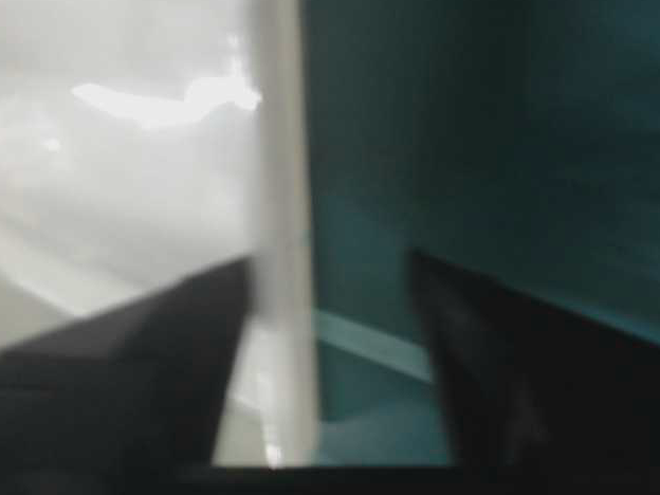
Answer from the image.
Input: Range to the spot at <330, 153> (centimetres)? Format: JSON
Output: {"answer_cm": 17.3}
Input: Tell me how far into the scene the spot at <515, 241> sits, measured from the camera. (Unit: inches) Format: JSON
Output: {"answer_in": 6.1}
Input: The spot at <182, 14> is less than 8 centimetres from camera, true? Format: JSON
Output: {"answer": false}
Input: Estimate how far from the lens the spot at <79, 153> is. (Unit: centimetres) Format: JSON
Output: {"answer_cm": 24.1}
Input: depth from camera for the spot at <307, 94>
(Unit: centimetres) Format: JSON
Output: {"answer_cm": 16.9}
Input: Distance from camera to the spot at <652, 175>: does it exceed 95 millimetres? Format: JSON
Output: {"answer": true}
